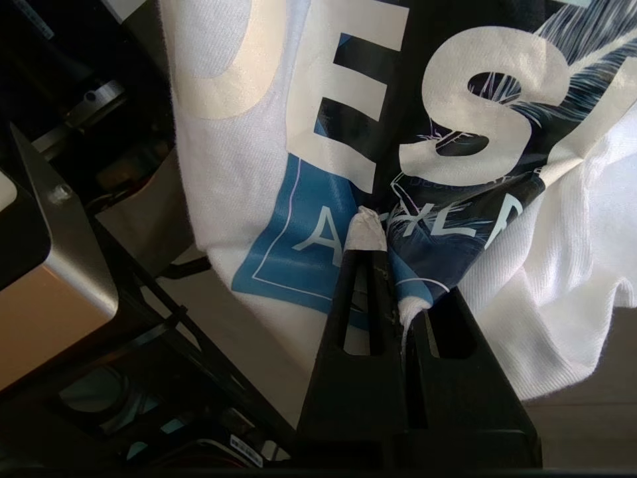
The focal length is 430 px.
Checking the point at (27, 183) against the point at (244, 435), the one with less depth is the point at (27, 183).
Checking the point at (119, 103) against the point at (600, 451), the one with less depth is the point at (119, 103).
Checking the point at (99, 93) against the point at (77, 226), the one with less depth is the point at (77, 226).
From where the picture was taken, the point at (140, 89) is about 39.8 centimeters away.
